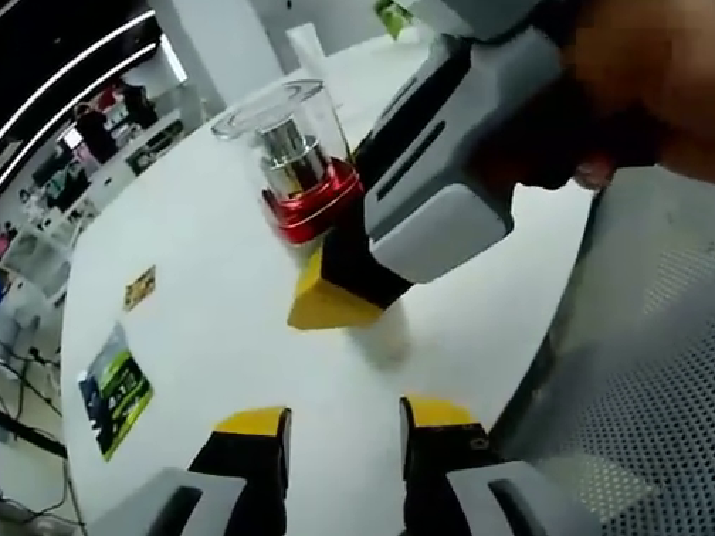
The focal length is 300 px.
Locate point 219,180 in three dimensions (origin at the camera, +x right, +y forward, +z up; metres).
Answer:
(-0.245, 0.481, 0.155)

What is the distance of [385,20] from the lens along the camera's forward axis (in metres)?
0.83

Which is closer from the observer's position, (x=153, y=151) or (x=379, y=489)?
(x=379, y=489)

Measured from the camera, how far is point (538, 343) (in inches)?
6.53

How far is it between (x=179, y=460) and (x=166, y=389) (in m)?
0.07

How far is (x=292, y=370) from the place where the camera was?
0.21 meters

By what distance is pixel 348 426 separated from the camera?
0.558 feet

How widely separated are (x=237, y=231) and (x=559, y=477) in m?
0.39

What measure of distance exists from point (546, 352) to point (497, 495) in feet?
0.46

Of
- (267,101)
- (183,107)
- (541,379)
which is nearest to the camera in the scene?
(267,101)

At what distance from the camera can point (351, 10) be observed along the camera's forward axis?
2.06 metres

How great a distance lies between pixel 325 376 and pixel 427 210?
0.17 m

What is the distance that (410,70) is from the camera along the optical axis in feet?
2.02

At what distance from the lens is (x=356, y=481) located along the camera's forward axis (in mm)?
145

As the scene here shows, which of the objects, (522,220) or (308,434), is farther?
(522,220)

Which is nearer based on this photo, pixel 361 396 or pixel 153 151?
pixel 361 396

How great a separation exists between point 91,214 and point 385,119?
2418mm

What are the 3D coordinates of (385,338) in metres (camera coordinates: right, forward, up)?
(0.019, 0.204, -0.048)

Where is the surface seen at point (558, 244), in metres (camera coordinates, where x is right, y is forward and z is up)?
(0.164, 0.206, 0.018)

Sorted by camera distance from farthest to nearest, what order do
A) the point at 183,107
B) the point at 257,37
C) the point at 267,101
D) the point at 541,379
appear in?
1. the point at 257,37
2. the point at 183,107
3. the point at 541,379
4. the point at 267,101

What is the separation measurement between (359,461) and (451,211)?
0.522 feet

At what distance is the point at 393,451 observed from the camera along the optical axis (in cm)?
15.3

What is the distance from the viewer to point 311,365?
205mm
